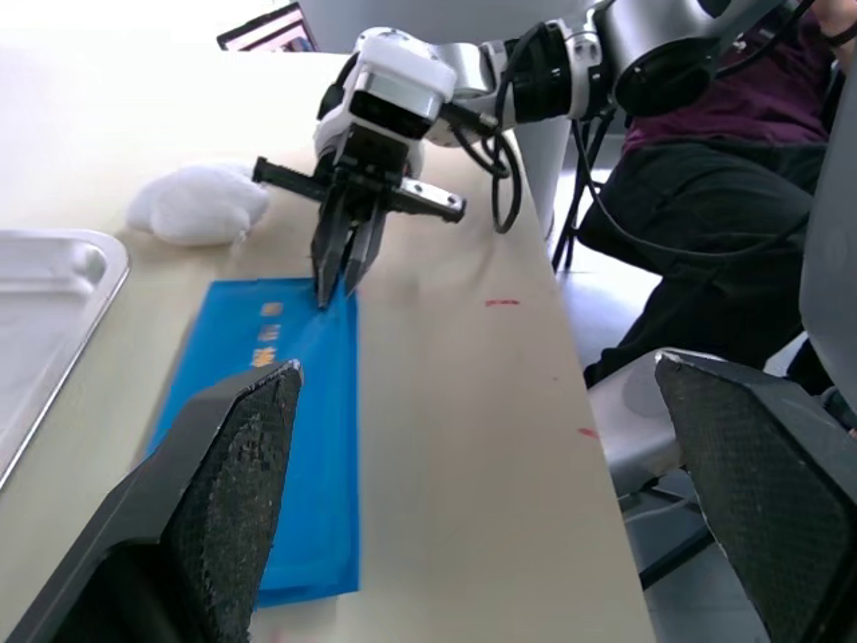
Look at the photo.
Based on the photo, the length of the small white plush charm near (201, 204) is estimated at 93 mm.
